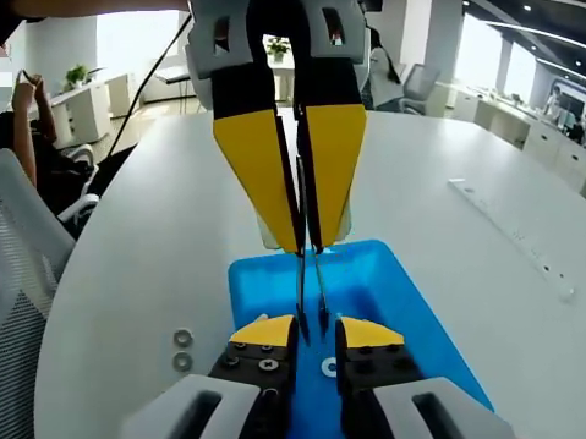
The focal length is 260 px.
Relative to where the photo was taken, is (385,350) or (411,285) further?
(411,285)

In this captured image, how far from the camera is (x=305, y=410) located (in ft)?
0.45

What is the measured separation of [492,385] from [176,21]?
4.63m

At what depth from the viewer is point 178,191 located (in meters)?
0.34

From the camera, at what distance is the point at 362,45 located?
3.23 inches

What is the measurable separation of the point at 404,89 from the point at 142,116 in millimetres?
3391

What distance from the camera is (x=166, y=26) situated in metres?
2.85

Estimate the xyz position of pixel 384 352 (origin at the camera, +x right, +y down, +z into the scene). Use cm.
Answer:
(3.0, 4.7, 7.7)

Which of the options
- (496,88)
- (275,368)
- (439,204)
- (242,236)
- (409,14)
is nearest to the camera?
(275,368)

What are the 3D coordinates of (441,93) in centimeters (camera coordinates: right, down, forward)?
(211.9, -181.5, 298.1)

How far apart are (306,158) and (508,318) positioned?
0.26m

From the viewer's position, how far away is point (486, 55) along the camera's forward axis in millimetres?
3059

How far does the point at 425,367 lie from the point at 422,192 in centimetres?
28.6

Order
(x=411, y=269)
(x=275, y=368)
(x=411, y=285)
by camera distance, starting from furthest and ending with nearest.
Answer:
(x=411, y=269), (x=411, y=285), (x=275, y=368)

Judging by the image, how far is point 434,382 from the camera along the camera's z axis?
51mm

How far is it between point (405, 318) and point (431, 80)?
235.1 centimetres

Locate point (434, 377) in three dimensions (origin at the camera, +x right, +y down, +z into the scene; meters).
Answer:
(0.090, 0.108, 0.130)

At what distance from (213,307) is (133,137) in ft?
9.86

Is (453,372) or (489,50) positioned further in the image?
(489,50)

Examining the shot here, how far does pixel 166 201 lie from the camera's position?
1.038ft

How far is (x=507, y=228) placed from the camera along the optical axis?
29.4 centimetres

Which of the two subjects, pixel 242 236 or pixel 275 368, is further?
pixel 242 236

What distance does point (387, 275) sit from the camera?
0.19 meters
